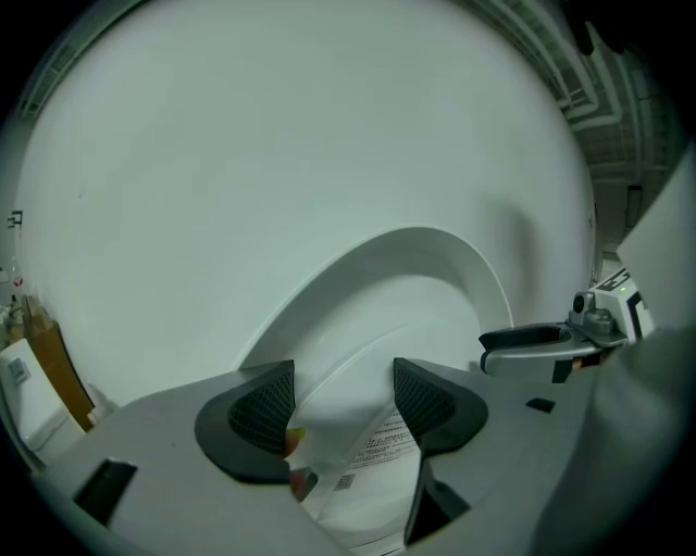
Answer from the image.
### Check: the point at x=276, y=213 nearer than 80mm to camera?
no

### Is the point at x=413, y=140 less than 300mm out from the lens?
yes

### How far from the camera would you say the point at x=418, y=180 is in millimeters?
~200mm

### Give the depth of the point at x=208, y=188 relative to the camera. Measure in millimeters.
~132mm

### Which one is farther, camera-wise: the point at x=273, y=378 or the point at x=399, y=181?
the point at x=399, y=181

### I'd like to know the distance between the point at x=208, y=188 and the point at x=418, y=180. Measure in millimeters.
~262mm

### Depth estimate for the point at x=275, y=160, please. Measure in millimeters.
~154mm

